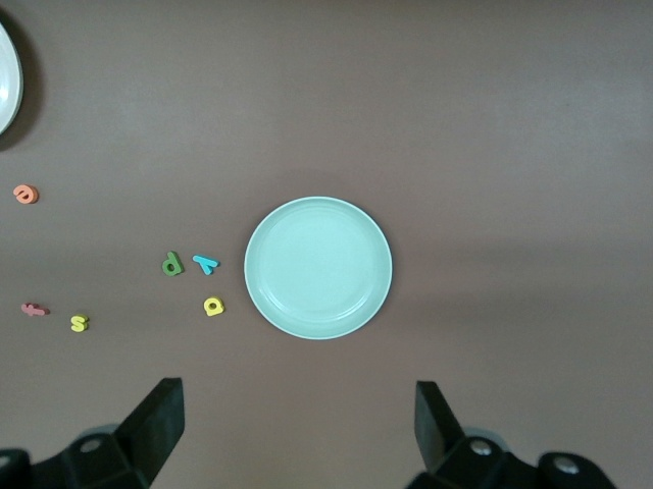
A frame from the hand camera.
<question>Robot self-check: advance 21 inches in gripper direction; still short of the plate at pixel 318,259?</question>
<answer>No</answer>
